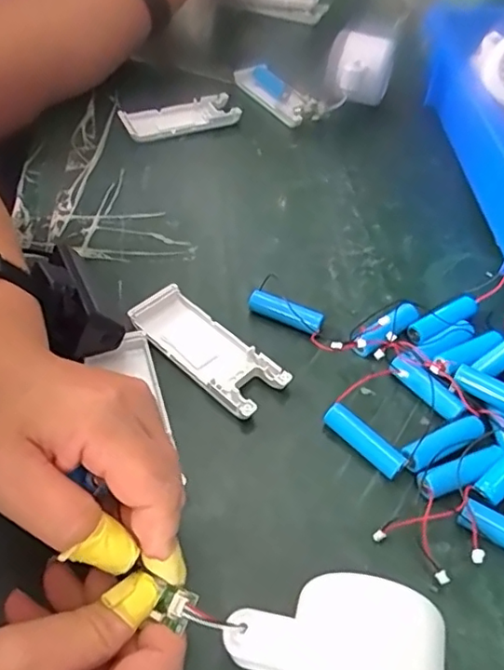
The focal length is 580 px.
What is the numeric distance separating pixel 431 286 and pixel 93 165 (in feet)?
0.952

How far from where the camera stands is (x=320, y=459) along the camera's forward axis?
1.033 feet

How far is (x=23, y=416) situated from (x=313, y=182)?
0.329 m

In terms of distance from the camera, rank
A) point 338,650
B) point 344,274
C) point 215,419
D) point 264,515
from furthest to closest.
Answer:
point 344,274, point 215,419, point 264,515, point 338,650

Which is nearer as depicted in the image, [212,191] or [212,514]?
[212,514]

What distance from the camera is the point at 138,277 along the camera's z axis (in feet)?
1.308

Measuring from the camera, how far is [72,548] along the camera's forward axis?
0.218 metres

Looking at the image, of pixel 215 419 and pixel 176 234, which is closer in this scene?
pixel 215 419

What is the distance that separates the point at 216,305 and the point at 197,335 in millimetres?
32

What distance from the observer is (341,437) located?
0.322 m

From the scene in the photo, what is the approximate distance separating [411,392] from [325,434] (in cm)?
6.1

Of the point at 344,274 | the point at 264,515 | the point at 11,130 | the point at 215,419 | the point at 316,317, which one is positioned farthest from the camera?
the point at 11,130

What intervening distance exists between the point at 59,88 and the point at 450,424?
47.8cm

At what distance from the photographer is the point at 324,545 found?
285 millimetres

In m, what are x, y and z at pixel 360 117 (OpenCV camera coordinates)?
(0.104, -0.209, 0.548)

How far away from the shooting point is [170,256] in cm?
41.4

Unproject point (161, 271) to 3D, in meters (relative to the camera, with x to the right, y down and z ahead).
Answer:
(-0.064, -0.045, 0.406)

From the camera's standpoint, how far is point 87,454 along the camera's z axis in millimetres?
221

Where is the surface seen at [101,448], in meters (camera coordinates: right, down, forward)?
(-0.057, 0.043, 0.218)

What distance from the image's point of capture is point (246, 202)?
45.4cm

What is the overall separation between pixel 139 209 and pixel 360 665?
0.339 m

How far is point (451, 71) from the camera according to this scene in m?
0.481

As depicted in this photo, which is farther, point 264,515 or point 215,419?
point 215,419
